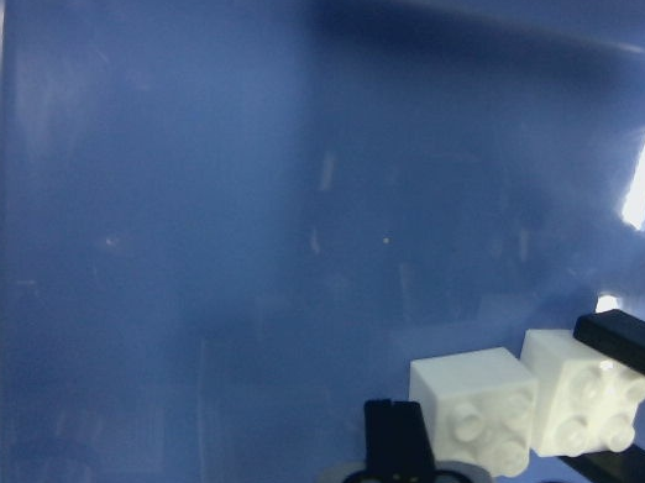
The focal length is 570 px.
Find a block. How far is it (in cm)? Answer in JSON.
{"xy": [592, 395], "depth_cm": 16.8}
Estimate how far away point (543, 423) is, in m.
0.169
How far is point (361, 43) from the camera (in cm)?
13.8
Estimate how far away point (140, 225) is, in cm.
13.7
